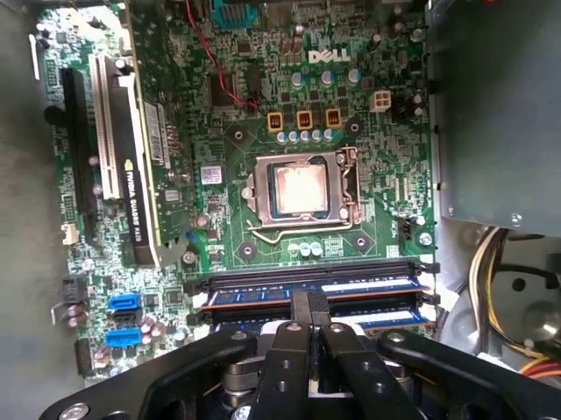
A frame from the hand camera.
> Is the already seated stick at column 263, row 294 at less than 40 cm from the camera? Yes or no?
Yes.
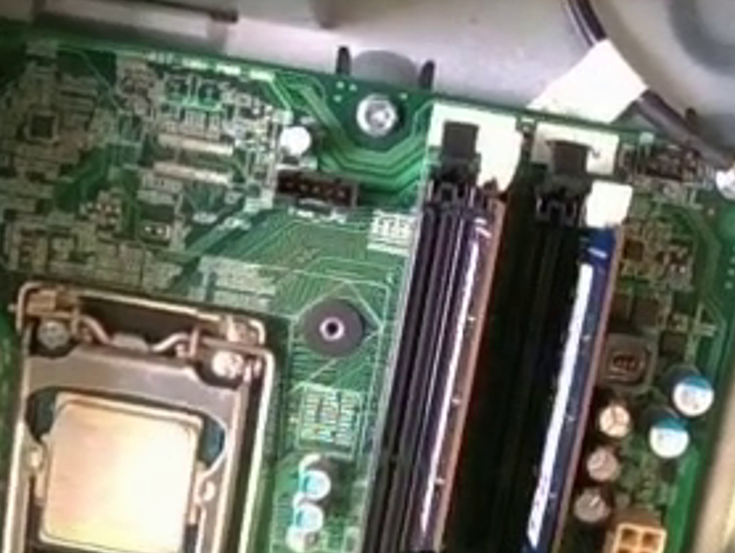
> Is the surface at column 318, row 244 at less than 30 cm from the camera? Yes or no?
Yes.
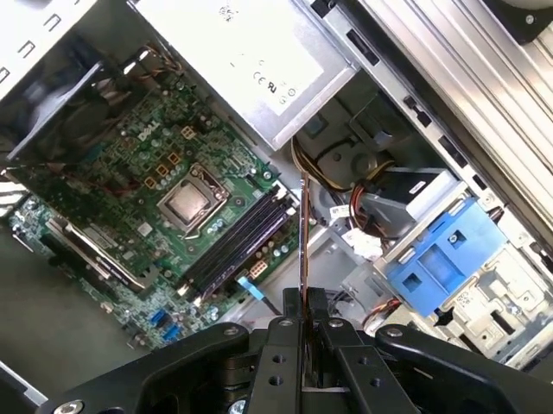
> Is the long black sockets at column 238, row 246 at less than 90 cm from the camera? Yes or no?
Yes.
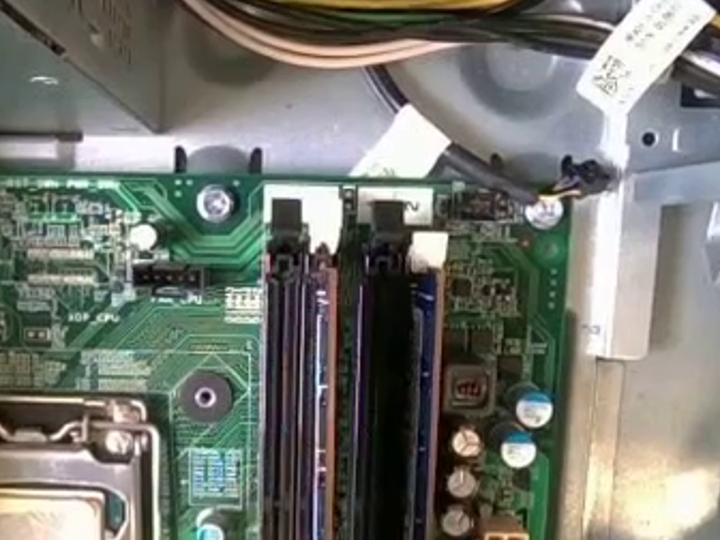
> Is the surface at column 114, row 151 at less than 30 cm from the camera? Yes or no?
Yes.
